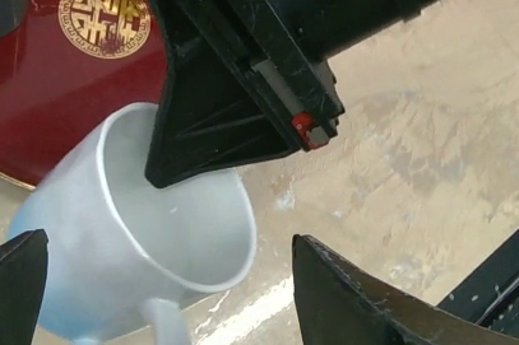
### Would turning the camera right swing it toward or away from the white mug @ x=138, y=250?
Away from

### Which side edge of the frame is the white mug @ x=138, y=250 farthest from: left or right?
Right

